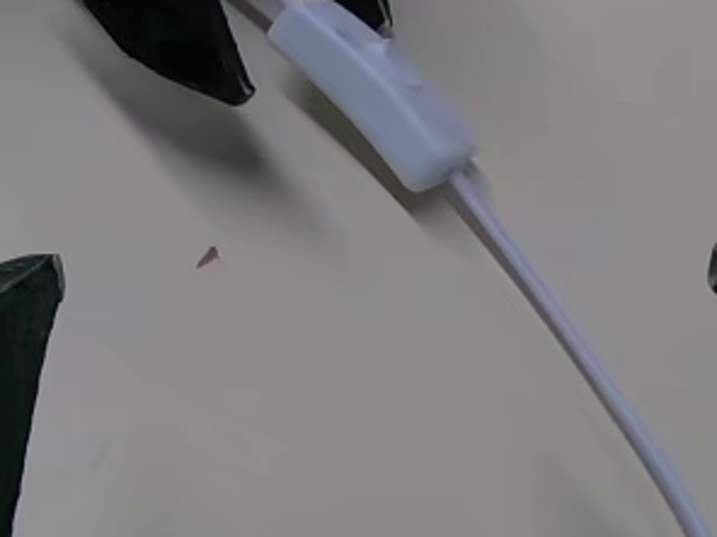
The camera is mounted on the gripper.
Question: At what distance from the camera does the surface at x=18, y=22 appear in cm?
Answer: approximately 24.4 centimeters

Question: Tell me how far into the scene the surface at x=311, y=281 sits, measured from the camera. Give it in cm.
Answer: approximately 22.0 centimeters

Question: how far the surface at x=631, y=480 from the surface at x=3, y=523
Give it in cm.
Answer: approximately 15.0 centimeters

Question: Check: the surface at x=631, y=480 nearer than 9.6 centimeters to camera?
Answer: no

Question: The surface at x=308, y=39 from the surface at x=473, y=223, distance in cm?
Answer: approximately 6.0 centimeters

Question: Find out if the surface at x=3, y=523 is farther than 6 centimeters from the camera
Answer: yes

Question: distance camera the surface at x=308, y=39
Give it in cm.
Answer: approximately 22.5 centimeters

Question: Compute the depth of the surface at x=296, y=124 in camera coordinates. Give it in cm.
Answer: approximately 24.3 centimeters

